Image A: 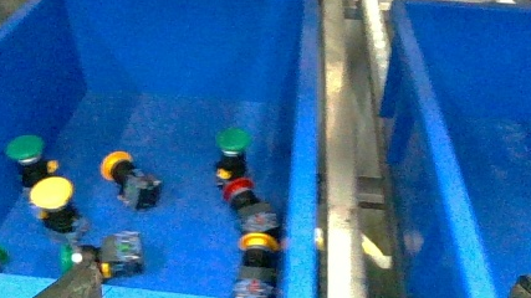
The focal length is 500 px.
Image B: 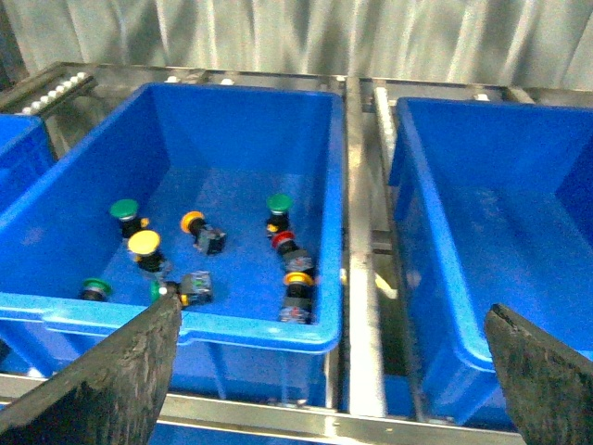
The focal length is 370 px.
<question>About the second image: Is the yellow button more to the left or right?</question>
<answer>Left.</answer>
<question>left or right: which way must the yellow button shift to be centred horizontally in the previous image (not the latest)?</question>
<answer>Right.</answer>
